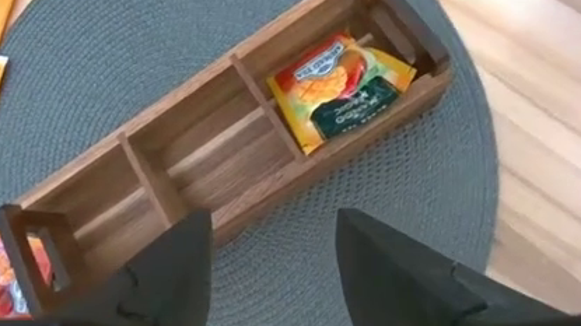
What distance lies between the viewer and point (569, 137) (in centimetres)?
25.9

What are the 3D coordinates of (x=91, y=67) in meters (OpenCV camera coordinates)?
(-0.145, -0.069, 0.313)

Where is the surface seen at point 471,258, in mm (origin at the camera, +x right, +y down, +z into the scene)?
(94, 50, 254)

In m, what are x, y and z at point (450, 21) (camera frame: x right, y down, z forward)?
(0.093, -0.084, 0.278)

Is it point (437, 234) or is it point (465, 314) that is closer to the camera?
point (465, 314)

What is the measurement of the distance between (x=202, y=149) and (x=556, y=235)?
20.0 centimetres

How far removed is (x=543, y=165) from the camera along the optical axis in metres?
0.258

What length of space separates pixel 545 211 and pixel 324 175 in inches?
4.55

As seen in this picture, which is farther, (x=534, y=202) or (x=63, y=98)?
(x=63, y=98)

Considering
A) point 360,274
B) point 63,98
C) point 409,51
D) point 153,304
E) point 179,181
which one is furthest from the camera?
point 63,98

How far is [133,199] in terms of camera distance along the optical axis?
0.928ft

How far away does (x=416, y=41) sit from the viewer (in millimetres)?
215

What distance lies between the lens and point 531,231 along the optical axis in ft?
0.833

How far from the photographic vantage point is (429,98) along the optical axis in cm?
23.7

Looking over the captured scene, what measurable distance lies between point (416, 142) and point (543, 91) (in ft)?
0.237

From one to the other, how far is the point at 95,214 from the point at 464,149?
0.742 feet

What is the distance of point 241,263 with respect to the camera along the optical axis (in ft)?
0.895

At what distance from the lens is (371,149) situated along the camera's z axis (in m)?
0.272

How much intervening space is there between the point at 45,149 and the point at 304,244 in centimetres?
19.7

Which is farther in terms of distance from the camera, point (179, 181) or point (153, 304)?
point (179, 181)

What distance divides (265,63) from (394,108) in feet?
0.254

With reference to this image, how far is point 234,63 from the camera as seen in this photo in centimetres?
24.1

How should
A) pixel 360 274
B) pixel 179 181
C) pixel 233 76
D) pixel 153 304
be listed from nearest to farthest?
pixel 153 304
pixel 360 274
pixel 233 76
pixel 179 181
